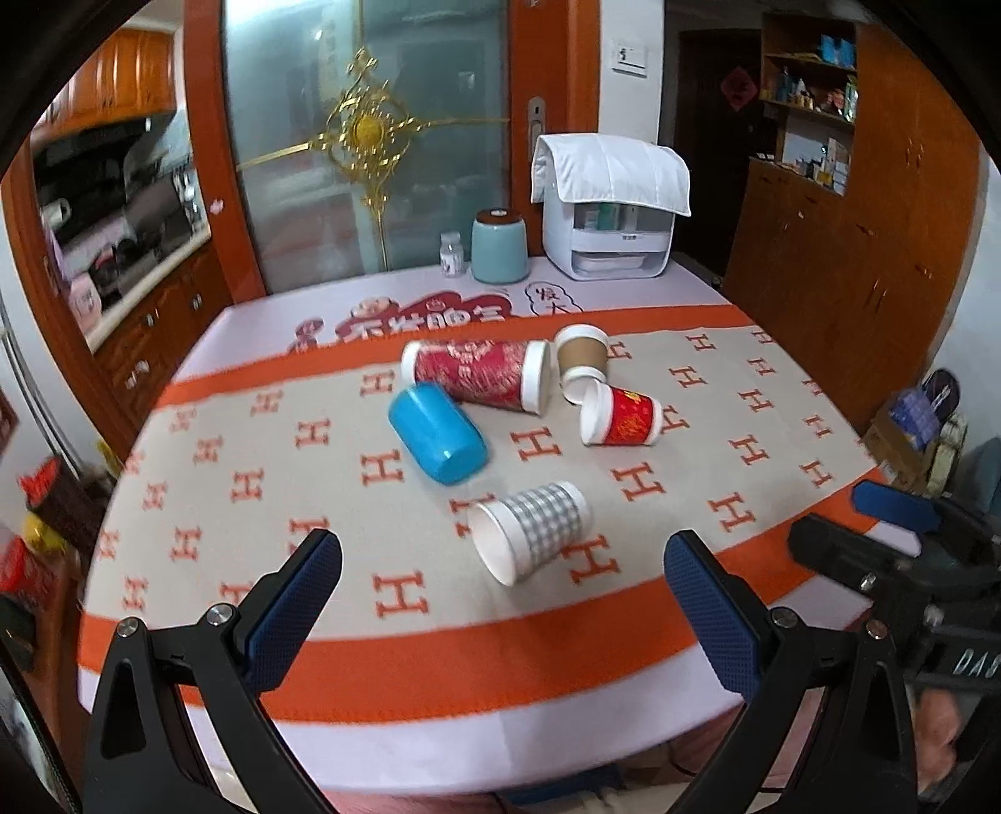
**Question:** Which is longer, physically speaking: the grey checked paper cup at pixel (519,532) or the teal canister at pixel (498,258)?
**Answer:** teal canister

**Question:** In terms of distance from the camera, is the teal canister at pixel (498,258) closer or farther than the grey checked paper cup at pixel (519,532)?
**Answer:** farther

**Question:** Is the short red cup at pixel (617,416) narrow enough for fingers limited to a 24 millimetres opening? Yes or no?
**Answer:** No.

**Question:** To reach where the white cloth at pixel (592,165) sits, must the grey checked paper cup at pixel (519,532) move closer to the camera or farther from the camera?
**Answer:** farther

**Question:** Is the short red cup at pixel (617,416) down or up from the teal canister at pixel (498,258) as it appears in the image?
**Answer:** down

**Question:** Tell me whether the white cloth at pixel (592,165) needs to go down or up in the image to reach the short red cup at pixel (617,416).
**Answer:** down

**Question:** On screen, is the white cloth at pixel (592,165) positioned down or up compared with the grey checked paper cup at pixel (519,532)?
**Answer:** up

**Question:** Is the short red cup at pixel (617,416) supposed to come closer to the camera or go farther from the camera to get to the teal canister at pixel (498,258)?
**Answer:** farther

